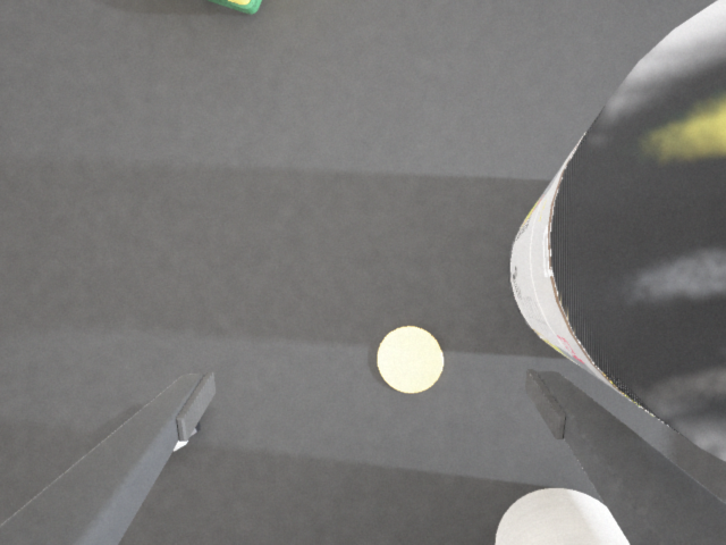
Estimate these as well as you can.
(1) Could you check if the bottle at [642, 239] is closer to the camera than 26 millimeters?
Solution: Nope
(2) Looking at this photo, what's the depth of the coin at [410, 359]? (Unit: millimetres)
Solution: 183
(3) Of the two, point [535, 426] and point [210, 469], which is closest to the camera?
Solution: point [535, 426]
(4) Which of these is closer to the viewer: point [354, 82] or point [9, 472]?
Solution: point [354, 82]
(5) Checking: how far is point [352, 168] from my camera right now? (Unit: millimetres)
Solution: 193
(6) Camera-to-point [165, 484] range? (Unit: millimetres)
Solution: 206
